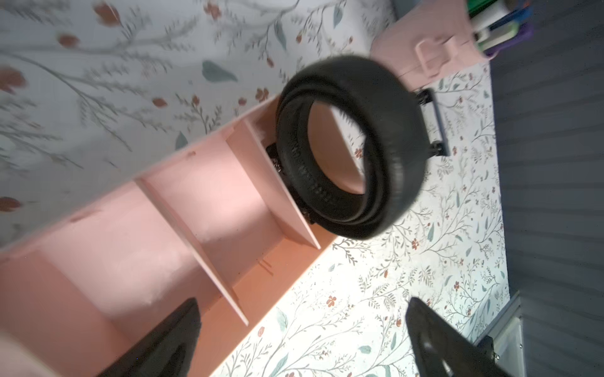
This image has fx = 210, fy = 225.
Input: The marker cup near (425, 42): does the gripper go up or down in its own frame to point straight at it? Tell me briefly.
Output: Move up.
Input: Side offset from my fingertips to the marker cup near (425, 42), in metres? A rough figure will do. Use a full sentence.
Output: In the left-right direction, the marker cup near (425, 42) is displaced from the claw by 0.14 m right.
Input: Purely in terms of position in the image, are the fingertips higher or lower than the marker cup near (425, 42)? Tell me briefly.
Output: In the image, the fingertips appear lower than the marker cup near (425, 42).
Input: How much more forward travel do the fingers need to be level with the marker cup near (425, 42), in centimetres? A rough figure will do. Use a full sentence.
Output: Projected onto the approach axis, the distance from the fingertips to the marker cup near (425, 42) comes to 23 cm.
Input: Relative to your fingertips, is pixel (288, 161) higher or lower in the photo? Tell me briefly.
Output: In the photo, pixel (288, 161) appears higher than the fingertips.
